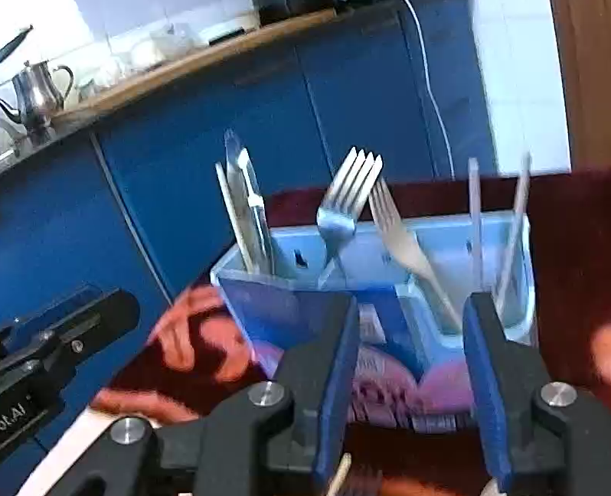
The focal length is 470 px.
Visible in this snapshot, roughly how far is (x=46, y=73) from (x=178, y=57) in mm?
342

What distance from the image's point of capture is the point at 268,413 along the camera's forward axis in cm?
8.1

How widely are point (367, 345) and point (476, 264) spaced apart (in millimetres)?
72

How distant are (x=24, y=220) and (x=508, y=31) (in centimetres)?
143.0

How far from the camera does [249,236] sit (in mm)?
325

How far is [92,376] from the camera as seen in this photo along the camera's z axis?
764 mm

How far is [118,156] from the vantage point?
73.5 cm

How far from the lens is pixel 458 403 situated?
0.815ft

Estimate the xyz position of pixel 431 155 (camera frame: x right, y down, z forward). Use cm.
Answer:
(36.4, -26.7, 131.1)

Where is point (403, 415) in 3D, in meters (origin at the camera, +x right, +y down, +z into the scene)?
(0.055, 0.103, 0.269)

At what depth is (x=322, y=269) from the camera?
0.321 meters

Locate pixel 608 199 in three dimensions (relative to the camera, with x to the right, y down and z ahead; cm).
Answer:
(29.5, -4.2, 39.0)

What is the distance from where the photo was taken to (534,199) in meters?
0.439

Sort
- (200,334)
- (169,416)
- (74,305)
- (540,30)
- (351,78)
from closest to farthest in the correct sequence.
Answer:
(74,305) < (169,416) < (200,334) < (351,78) < (540,30)

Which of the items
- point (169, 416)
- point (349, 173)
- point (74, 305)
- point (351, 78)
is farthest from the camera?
point (351, 78)

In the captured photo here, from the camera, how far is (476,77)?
4.650 feet

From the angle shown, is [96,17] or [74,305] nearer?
[74,305]

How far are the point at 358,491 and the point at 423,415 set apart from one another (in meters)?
0.061

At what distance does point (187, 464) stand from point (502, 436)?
0.056m

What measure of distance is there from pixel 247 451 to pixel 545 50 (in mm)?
1531

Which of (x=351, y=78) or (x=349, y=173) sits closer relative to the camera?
(x=349, y=173)

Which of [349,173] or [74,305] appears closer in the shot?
[74,305]

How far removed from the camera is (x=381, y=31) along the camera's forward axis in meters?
1.084
